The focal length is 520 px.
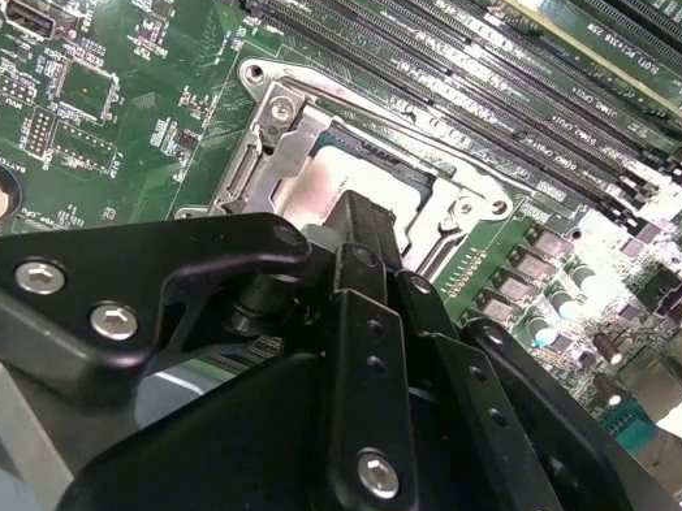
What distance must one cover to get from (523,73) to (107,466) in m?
0.16

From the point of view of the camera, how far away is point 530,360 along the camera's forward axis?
0.12 metres

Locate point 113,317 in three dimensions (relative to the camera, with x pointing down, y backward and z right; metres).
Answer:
(0.009, -0.072, -0.032)

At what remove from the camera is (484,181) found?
0.18 meters

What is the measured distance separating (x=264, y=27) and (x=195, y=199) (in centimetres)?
6.2

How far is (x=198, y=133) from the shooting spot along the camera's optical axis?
0.17 meters

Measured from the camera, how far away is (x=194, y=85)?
162 millimetres

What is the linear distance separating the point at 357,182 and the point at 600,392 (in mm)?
140

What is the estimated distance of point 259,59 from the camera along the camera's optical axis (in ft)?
0.52

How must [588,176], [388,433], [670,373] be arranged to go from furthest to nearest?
[670,373] > [588,176] > [388,433]

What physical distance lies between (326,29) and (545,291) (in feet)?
0.42

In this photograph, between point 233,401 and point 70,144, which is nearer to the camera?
point 233,401

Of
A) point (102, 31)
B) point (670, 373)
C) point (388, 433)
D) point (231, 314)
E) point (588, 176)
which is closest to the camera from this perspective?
point (388, 433)

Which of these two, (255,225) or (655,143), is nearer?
(255,225)

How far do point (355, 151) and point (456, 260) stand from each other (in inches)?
2.31

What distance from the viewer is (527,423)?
0.349 ft

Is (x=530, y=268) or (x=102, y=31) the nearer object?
(x=102, y=31)

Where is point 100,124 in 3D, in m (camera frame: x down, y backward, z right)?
(-0.044, -0.167, -0.079)

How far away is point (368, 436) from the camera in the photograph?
2.78 inches

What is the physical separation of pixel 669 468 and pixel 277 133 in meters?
0.20

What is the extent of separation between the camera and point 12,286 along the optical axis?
0.221 ft

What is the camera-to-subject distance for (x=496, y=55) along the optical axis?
0.523 feet

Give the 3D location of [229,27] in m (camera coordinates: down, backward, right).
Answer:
(-0.070, -0.155, -0.034)
